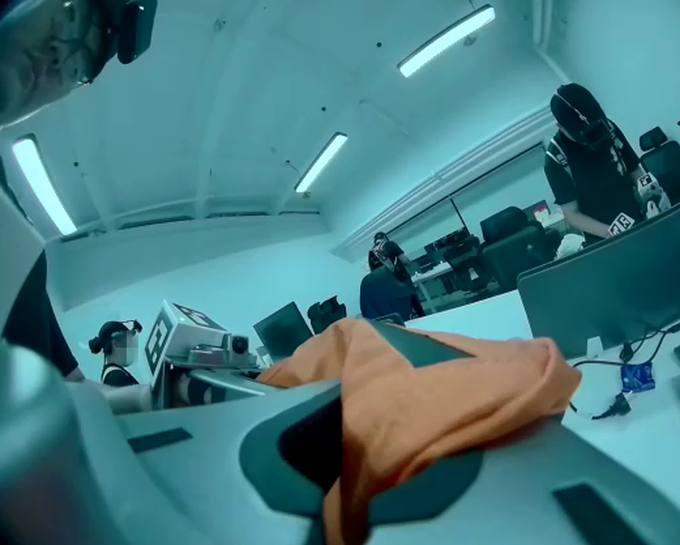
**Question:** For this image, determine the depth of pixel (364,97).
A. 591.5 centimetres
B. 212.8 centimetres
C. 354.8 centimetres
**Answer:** B

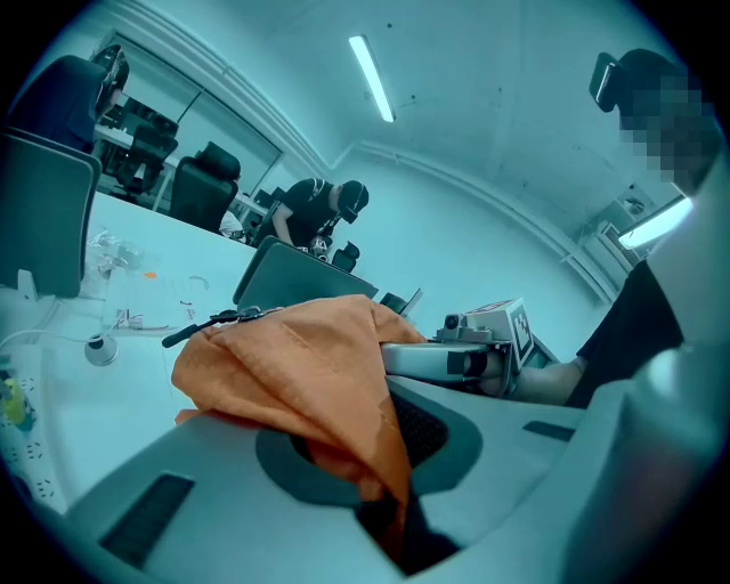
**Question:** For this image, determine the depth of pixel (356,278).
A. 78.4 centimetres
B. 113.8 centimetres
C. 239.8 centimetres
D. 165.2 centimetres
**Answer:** A

